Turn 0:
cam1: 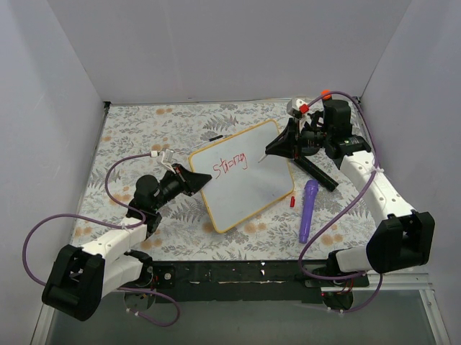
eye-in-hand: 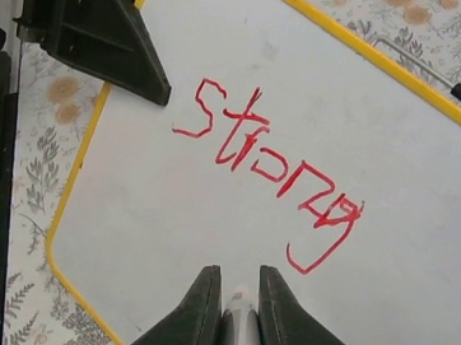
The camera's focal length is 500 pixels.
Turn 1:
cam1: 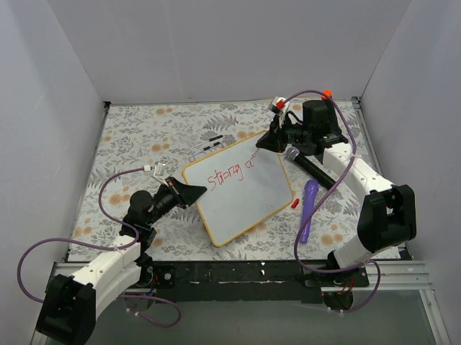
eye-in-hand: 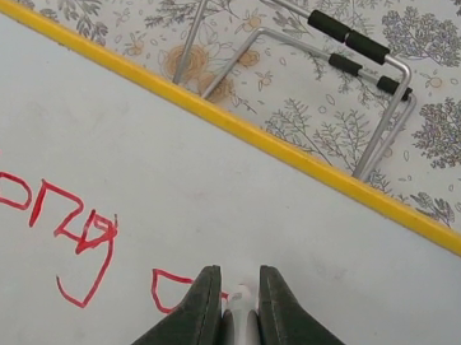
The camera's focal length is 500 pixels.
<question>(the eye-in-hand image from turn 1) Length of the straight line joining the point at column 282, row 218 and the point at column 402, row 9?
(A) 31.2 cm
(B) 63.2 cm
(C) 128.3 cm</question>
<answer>(A)</answer>
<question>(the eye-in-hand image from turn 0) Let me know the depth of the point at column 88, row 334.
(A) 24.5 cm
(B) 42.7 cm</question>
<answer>(B)</answer>
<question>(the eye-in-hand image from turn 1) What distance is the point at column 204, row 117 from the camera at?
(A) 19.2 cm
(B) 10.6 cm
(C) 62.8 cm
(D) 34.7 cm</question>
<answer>(A)</answer>
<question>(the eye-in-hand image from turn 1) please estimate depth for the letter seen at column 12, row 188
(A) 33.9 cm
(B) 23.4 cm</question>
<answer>(B)</answer>
